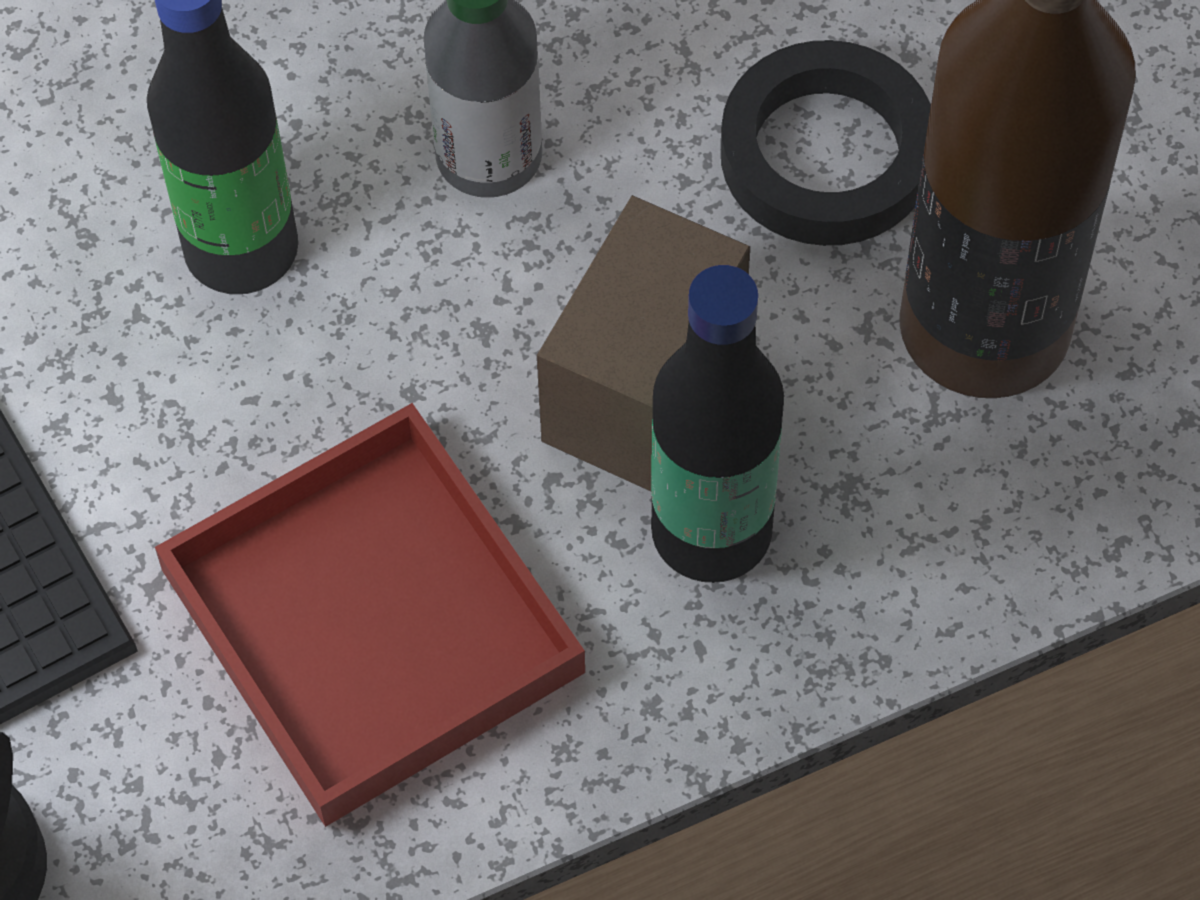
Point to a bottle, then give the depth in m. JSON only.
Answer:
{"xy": [716, 436], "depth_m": 1.438}

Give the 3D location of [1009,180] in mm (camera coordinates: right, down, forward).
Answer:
(183, -120, 1432)

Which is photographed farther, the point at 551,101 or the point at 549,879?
the point at 551,101

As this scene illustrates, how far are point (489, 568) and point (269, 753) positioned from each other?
0.463 feet

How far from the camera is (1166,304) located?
163.8 cm

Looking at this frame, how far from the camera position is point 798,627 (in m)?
1.558

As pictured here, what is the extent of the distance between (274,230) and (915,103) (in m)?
0.340

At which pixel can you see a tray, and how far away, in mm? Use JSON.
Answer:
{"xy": [370, 612], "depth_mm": 1560}

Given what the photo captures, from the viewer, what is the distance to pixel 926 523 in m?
1.583

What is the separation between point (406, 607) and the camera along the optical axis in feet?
5.122

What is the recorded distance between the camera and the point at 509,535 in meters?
1.582

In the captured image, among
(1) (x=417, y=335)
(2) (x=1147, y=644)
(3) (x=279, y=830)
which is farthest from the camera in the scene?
(2) (x=1147, y=644)

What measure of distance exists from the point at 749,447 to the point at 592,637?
16.0 centimetres

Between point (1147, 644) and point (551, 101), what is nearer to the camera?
point (551, 101)

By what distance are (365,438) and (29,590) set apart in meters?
0.179

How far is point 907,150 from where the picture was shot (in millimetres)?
1653

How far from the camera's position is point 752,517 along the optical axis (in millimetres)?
1517

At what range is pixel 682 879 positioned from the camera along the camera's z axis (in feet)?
8.083

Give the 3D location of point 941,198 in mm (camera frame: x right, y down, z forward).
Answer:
(158, -116, 1482)
